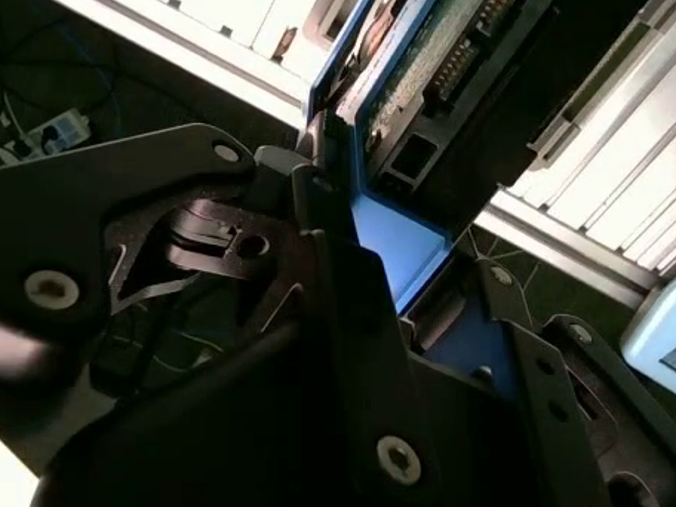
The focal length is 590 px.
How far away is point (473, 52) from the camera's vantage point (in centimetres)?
11.8

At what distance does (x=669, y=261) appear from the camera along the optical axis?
49.6cm

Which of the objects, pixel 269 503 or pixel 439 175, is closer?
pixel 269 503

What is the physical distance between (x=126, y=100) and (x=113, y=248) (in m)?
1.318

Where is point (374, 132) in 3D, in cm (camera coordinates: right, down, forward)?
(0.9, -3.0, 14.6)

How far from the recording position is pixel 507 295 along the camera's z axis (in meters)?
0.124

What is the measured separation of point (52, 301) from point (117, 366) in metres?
1.702

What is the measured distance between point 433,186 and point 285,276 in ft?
0.151

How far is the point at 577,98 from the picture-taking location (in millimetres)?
405

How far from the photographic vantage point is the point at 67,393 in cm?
7.1

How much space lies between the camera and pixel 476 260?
13.1 centimetres

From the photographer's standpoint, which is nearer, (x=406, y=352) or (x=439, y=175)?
(x=406, y=352)

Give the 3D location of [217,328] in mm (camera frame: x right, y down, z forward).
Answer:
(-319, 196, 1551)

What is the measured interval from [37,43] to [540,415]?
140.0cm

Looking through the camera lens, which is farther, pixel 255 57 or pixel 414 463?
pixel 255 57

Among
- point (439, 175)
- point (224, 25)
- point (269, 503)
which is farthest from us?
point (224, 25)

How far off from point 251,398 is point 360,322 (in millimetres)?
19

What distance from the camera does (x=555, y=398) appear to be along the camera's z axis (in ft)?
0.307

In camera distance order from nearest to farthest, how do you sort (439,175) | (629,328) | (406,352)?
(406,352) < (439,175) < (629,328)

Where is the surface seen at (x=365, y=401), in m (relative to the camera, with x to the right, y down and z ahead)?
(0.003, 0.018, 0.073)

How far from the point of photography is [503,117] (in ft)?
0.400

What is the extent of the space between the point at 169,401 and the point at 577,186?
0.447 m

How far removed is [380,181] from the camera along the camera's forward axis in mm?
131
